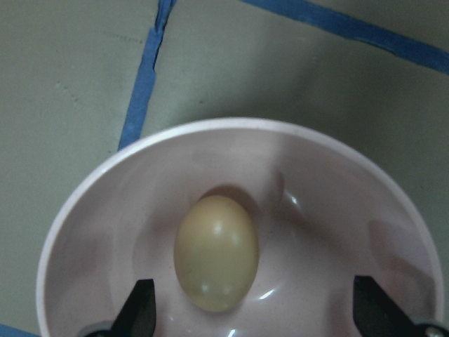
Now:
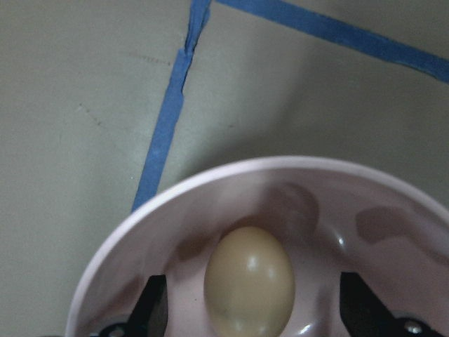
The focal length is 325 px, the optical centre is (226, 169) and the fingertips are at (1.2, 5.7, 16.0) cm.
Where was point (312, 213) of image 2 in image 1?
[278, 184]
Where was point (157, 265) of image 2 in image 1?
[130, 232]
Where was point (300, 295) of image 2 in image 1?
[263, 263]
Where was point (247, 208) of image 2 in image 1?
[216, 178]
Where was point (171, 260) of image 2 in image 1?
[145, 229]
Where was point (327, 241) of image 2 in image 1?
[291, 211]
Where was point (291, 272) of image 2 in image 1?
[255, 239]
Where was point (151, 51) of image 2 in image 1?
[123, 30]
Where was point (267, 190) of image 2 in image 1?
[234, 158]
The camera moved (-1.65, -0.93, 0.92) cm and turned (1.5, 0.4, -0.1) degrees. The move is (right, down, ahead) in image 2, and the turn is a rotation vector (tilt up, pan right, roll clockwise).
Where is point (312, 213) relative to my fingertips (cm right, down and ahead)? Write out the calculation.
Same point in image 1: (278, 184)
Lens distortion: small
Without the rotation = (278, 184) rotated by (-1.5, -0.4, 0.1) degrees = (276, 193)
Shift in x = 276 − 312 = -36 px
Pixels from centre = 276 − 226 = 50 px
Depth = (focal length × move right − pixels from centre × move ahead) / shift = (325 × (-1.65) − 50 × 0.92) / (-36) = (-536.25 − 46) / (-36) = -582.25 / (-36) = 16.2 cm
Right of the camera = (x − centre x) × depth / focal length = (312 − 226) × 16.2 / 325 = 4.3 cm
Down from the camera = (y − centre y) × depth / focal length = (213 − 169) × 16.2 / 325 = 2.2 cm
From the fingertips = (right, down, depth) − fingertips = (4.3, 2.2, 16.2) − (1.2, 5.7, 16.0) = (3.1, -3.5, 0.2) cm
Is that point where the fingertips would close? no
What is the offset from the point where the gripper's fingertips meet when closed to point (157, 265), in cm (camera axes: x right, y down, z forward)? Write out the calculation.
Same point in image 1: (130, 232)
Lens distortion: small
Without the rotation = (130, 232) rotated by (-1.5, -0.4, 0.1) degrees = (127, 241)
Shift in x = 127 − 157 = -30 px
Pixels from centre = 127 − 226 = -99 px
Depth = (focal length × move right − pixels from centre × move ahead) / shift = (325 × (-1.65) − (-99) × 0.92) / (-30) = (-536.25 − (-91.08)) / (-30) = -445.17 / (-30) = 14.8 cm
Right of the camera = (x − centre x) × depth / focal length = (157 − 226) × 14.8 / 325 = -3.1 cm
Down from the camera = (y − centre y) × depth / focal length = (265 − 169) × 14.8 / 325 = 4.4 cm
From the fingertips = (right, down, depth) − fingertips = (-3.1, 4.4, 14.8) − (1.2, 5.7, 16.0) = (-4.3, -1.3, -1.2) cm
Is that point where the fingertips would close? maybe
